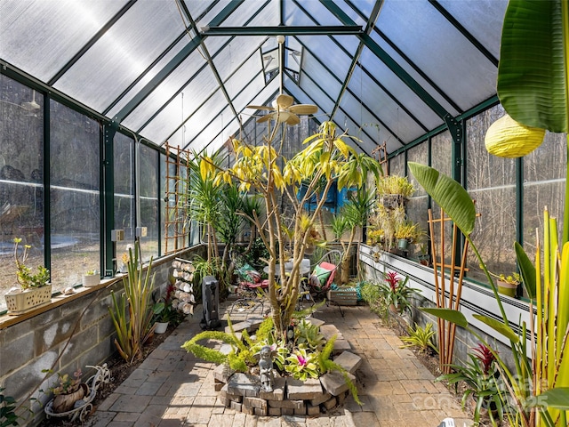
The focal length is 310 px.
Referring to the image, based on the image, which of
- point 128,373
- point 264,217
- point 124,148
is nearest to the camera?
point 128,373

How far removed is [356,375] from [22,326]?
272cm

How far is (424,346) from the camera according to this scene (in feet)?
11.3

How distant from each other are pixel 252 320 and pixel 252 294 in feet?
4.58

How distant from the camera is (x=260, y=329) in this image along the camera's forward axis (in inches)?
124

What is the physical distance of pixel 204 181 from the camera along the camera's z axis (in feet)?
17.1

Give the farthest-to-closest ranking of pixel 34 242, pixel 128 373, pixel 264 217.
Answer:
pixel 264 217
pixel 128 373
pixel 34 242

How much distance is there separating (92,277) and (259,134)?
5.31 meters

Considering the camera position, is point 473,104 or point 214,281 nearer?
point 473,104

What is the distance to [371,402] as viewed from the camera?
2549 mm

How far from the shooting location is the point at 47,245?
253 centimetres

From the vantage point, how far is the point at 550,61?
1168mm

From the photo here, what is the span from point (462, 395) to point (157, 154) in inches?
197

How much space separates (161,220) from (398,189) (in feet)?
12.4

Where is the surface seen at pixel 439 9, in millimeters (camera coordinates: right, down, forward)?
(1360, -1789, 2723)

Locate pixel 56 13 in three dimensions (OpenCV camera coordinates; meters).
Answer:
(-1.60, -1.40, 2.17)

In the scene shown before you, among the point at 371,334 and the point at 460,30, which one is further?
the point at 371,334

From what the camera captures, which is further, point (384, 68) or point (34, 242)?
point (384, 68)

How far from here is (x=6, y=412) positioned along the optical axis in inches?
71.9

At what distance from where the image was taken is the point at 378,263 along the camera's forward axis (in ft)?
18.1

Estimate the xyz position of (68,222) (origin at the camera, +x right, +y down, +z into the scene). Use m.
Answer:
(-1.95, 0.08, 2.79)

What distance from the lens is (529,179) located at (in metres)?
2.57

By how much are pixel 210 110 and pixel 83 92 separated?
259 cm
